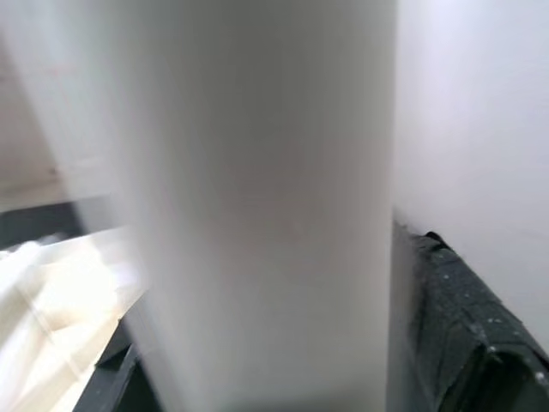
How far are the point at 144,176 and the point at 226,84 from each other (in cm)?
2.2

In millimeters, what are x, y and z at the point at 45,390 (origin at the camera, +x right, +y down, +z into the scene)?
(-209, 173, 320)

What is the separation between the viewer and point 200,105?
51 mm

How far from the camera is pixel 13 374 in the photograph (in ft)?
1.109

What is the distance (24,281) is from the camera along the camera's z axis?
0.464m

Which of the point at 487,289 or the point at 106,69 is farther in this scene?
the point at 487,289

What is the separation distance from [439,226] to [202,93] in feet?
1.512

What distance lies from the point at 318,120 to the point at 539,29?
319 mm

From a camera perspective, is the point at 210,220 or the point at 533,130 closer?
the point at 210,220

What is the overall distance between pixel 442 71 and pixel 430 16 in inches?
2.62

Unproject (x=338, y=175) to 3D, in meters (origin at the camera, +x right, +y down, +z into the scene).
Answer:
(0.011, -0.004, 0.059)

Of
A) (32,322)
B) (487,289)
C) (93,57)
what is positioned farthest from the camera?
(32,322)

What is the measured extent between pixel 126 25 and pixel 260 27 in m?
0.019

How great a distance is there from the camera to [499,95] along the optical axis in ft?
1.042

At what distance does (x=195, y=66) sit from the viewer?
5.0 cm

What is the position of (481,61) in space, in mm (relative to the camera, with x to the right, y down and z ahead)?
(202, -136, 334)

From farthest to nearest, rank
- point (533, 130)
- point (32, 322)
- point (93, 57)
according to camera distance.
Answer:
point (32, 322), point (533, 130), point (93, 57)

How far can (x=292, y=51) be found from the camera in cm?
5.0

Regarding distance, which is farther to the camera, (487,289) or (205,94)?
(487,289)

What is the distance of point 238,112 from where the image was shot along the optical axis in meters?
0.052

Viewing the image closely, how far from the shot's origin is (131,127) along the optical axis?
0.055 meters

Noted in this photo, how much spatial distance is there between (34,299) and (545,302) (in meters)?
0.550

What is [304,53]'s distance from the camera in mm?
51
